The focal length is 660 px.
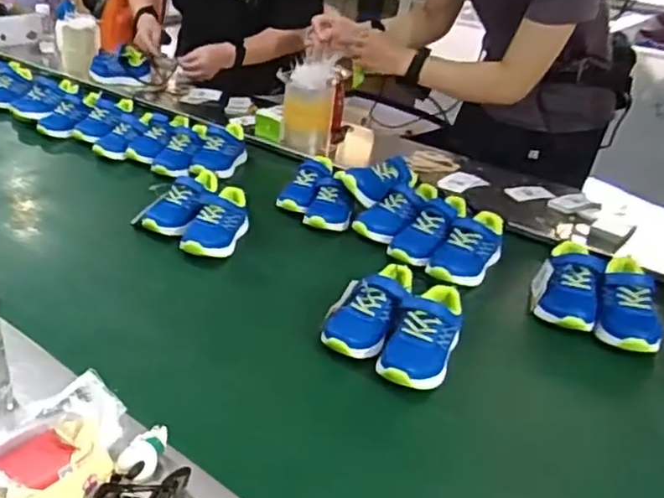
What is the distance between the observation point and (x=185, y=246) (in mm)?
1019

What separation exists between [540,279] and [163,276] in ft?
1.83

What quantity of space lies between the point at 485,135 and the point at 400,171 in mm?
504

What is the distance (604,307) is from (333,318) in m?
0.38

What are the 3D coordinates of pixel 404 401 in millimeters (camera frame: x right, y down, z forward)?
(85, 189, 823)

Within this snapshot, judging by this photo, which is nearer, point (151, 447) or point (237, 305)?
point (151, 447)

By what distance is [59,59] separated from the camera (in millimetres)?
1983

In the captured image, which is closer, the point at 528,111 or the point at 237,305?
the point at 237,305

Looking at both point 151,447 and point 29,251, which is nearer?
point 151,447

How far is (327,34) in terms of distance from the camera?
144.7 centimetres

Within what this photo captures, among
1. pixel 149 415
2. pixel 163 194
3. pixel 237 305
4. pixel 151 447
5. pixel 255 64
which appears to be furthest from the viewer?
pixel 255 64

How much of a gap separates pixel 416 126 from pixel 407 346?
3.593 ft

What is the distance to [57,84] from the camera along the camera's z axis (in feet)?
5.16

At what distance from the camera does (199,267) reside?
1.03m

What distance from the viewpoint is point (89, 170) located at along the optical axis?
131.4 centimetres

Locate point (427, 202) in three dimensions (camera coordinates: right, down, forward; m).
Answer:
(0.149, -0.073, 1.137)

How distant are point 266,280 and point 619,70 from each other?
0.89 metres

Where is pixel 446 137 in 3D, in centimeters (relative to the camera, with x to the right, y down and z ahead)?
(26.6, -26.8, 172.2)

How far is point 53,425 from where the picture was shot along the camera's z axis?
1.897ft

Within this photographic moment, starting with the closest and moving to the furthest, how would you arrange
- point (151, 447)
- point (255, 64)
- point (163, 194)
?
1. point (151, 447)
2. point (163, 194)
3. point (255, 64)

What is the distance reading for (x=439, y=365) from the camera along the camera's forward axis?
32.61 inches

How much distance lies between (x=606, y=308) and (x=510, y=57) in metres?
0.58

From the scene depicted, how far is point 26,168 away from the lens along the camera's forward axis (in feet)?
4.43
